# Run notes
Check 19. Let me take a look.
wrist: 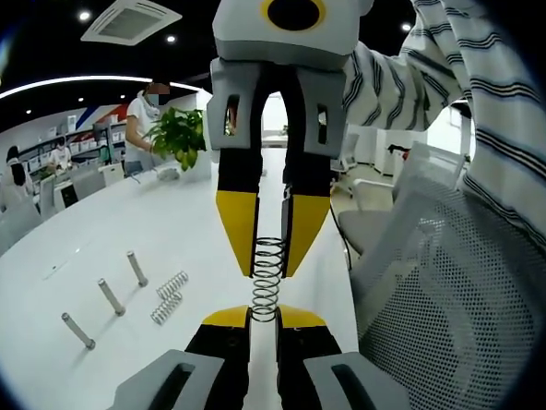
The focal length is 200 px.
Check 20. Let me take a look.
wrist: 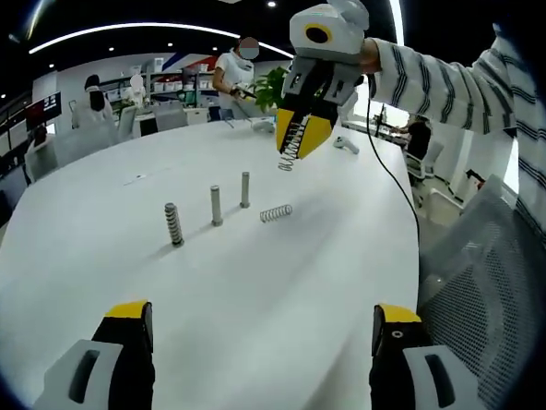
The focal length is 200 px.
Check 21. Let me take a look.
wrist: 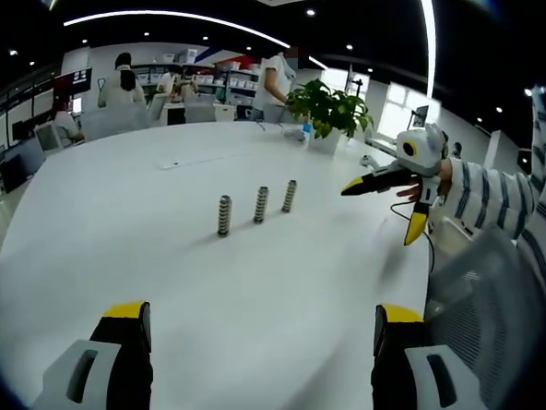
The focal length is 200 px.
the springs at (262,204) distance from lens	28.2 centimetres
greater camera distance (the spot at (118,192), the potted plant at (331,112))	The potted plant at (331,112)
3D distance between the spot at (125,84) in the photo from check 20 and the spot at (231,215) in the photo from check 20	590.3 centimetres
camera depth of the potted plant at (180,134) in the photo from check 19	65.8 centimetres
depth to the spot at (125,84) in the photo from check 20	334.2 centimetres
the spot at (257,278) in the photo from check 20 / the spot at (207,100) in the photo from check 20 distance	578.0 centimetres
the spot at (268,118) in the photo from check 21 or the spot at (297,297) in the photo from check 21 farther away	The spot at (268,118) in the photo from check 21
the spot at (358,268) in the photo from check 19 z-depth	25.8 centimetres
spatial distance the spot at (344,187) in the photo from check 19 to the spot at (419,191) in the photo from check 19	323.6 centimetres
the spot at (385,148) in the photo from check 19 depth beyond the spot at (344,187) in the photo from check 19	65.2 centimetres
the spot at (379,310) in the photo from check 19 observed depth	19.3 centimetres
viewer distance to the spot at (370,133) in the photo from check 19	461.1 centimetres
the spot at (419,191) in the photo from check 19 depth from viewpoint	18.9 centimetres
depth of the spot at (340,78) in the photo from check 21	482.6 centimetres
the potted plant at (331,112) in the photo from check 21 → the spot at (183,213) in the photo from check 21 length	72.4 centimetres
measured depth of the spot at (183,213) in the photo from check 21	28.2 centimetres
